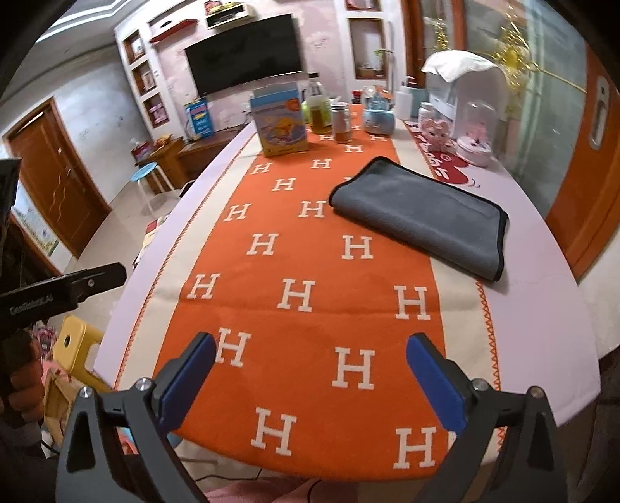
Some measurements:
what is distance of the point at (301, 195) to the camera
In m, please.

I'd say 0.445 meters.

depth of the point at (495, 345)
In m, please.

Around 0.216 meters.

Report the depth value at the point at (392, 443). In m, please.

Approximately 0.178 meters.

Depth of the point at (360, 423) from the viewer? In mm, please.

198 millimeters, roughly.

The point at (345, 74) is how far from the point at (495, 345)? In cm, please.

Straight line: 222.4 centimeters.

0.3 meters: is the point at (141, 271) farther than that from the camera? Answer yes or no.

Yes.

